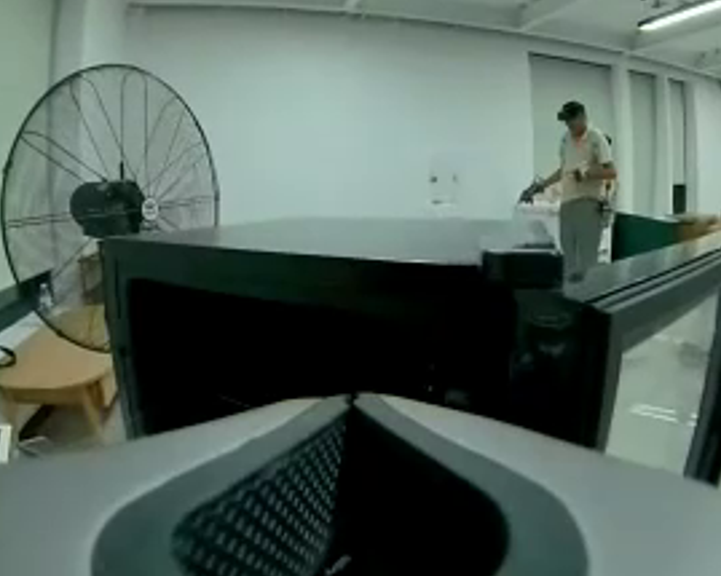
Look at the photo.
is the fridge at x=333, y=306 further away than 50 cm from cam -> No.
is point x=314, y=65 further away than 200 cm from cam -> Yes.
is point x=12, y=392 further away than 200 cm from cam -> No.
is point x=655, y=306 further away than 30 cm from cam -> No.
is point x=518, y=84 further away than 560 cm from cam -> No.
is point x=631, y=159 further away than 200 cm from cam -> Yes.
